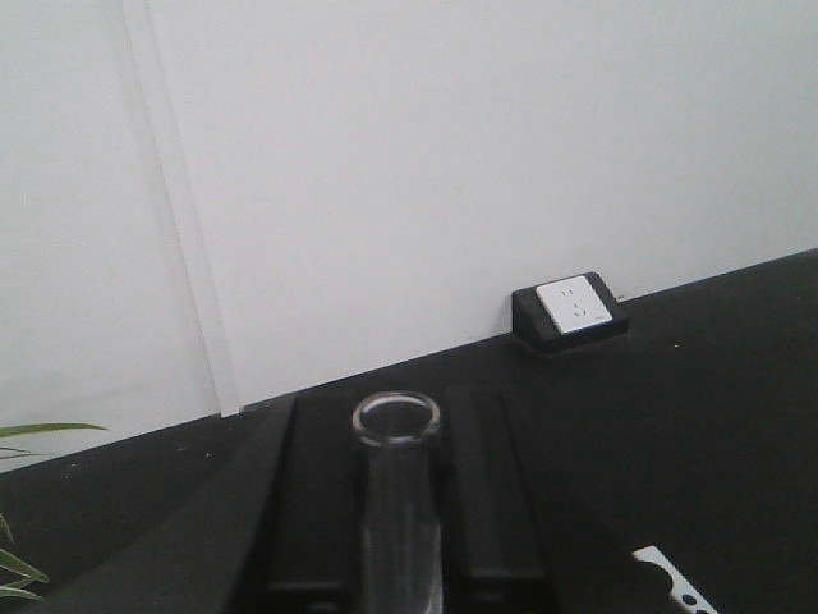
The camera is 18 in above the table.
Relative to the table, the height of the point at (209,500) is 16 in.
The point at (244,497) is 16 in above the table.
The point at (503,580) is 16 in above the table.
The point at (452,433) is 16 in above the table.
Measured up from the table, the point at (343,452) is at 16 in.
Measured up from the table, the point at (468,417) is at 16 in.
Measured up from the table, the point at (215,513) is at 16 in.
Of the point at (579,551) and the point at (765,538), the point at (579,551) is higher.
